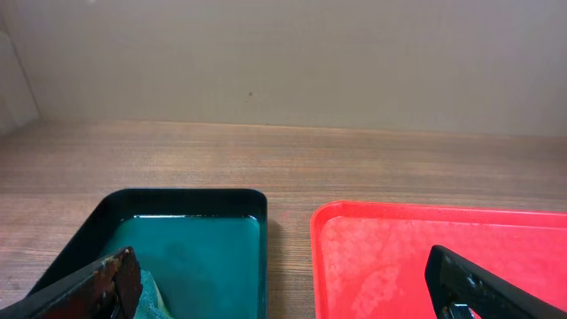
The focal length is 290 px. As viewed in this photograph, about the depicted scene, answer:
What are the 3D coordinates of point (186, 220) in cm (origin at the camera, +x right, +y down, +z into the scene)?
(-11.9, 7.3, 35.1)

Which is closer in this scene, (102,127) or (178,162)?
(178,162)

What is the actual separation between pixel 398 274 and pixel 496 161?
0.359 m

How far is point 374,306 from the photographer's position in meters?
0.264

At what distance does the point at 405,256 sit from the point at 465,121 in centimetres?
42.2

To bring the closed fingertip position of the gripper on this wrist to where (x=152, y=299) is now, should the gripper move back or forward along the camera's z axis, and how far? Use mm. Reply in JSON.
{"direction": "forward", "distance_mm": 151}

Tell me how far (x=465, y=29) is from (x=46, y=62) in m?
0.802

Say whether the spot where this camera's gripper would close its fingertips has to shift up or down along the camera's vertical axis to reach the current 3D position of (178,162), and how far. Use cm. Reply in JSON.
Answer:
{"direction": "up", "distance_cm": 3.0}

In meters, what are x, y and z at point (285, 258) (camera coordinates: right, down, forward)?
(0.002, 0.105, 0.310)

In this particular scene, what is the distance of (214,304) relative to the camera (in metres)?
0.259

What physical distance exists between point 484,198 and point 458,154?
133mm

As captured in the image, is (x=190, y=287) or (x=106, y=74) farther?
(x=106, y=74)

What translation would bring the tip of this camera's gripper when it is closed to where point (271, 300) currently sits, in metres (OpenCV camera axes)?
(-0.011, 0.097, 0.171)

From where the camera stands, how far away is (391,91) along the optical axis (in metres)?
0.574

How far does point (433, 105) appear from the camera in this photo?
23.06 inches

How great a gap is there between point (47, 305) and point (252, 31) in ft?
1.761

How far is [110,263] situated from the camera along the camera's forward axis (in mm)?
80

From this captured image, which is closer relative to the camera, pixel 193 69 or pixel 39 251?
pixel 39 251

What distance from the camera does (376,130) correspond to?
0.611 m

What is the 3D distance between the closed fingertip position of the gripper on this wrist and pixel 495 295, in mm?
58

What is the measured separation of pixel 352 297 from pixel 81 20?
63.8 centimetres

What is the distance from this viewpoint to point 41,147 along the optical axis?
50.3 cm

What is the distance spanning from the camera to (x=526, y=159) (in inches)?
20.47

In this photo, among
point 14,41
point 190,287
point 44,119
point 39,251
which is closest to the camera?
point 190,287

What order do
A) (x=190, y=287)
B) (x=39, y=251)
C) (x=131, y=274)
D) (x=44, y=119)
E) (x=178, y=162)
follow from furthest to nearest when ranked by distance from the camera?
(x=44, y=119), (x=178, y=162), (x=39, y=251), (x=190, y=287), (x=131, y=274)

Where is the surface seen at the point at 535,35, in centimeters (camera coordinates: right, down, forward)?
(45.3, -22.4, 51.2)

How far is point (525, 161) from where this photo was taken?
0.513 metres
